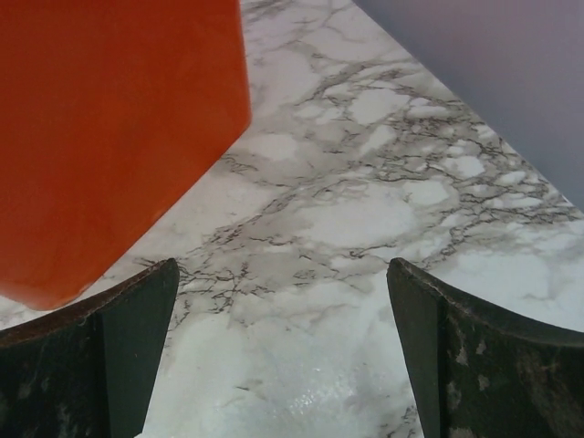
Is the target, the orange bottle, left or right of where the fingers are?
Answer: Left
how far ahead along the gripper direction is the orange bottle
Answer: Approximately 3.7 inches
